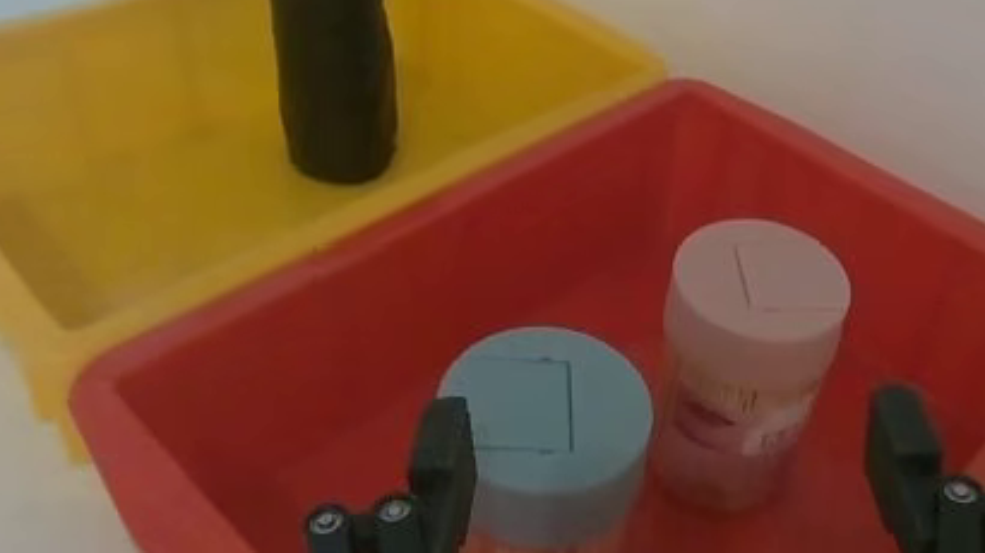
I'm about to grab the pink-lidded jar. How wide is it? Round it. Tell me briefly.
For the pink-lidded jar, the width is 4 cm.
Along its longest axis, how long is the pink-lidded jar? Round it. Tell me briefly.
At its longest, the pink-lidded jar measures roughly 8 cm.
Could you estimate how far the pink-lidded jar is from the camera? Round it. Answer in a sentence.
The picture puts the pink-lidded jar at a depth of 23 cm.
